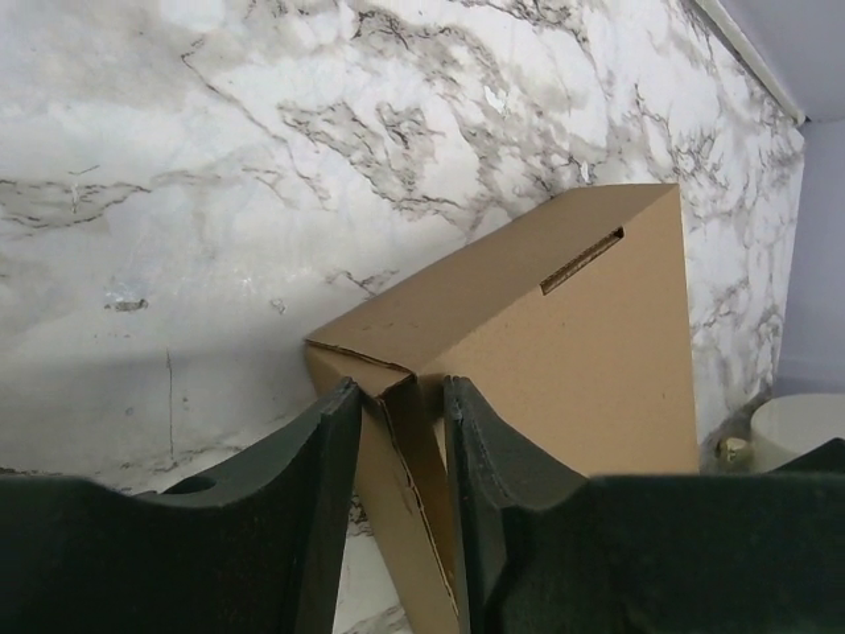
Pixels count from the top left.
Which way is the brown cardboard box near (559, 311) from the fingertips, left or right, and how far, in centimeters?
right 5.6
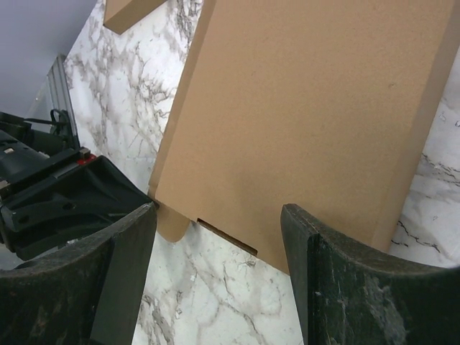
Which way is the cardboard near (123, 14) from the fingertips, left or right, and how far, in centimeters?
left 16.0
